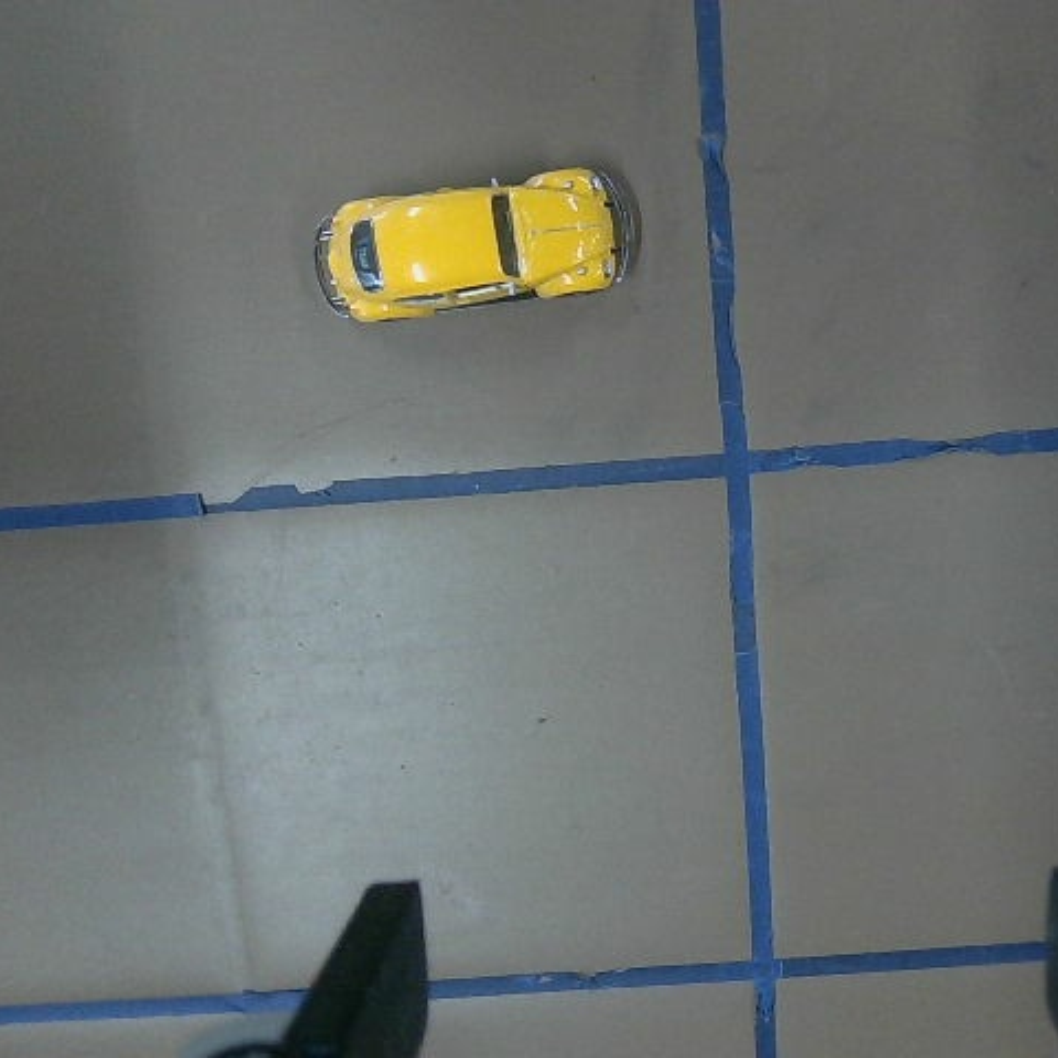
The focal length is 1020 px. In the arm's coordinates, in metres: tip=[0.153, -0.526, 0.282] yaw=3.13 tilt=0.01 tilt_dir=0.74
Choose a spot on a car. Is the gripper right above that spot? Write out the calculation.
Car: at (556, 232)
Going straight down, the gripper lands at: (691, 588)
Gap right in the picture ≈ -0.050 m
Gap up in the picture ≈ 0.147 m
Picture right, in the arm's axes = (cos(yaw), sin(yaw)) = (cos(3.13), sin(3.13)) = (-1.000, 0.012)
Picture up, in the arm's axes = (-sin(yaw), cos(yaw)) = (-0.012, -1.000)
Move = gap right × picture right + gap up × picture up = -0.050 × (-1.000, 0.012) + 0.147 × (-0.012, -1.000) = (0.048, -0.148) m
New position = tip + move = (0.153, -0.526) + (0.048, -0.148) = (0.201, -0.674) m
Length of the move = √(0.048² + (-0.148)²) = 0.156 m
Lined up (within 0.02 m)? 0.156 ≥ 0.02, so no
